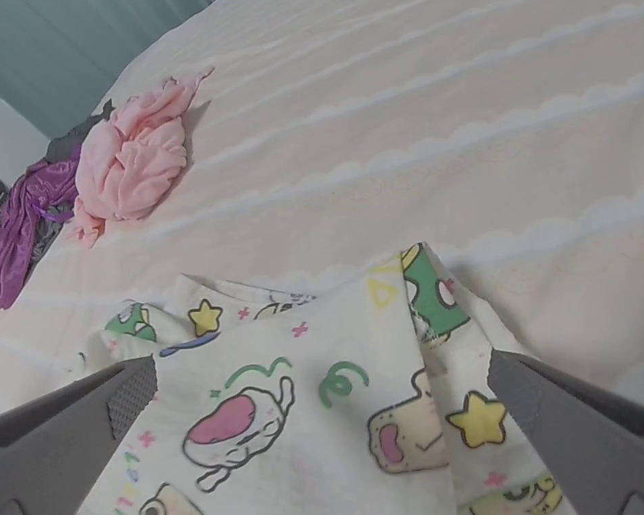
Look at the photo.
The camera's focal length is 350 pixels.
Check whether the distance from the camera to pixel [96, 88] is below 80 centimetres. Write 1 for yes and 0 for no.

0

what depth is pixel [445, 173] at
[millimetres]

Roughly 201 millimetres.

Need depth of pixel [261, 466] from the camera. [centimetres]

13.2 centimetres or so.

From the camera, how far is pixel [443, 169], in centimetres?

Pixel [443, 169] sits about 20.3 centimetres away.

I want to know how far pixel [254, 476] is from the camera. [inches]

It's about 5.1 inches away.

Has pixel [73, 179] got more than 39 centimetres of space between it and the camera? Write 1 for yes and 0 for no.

1

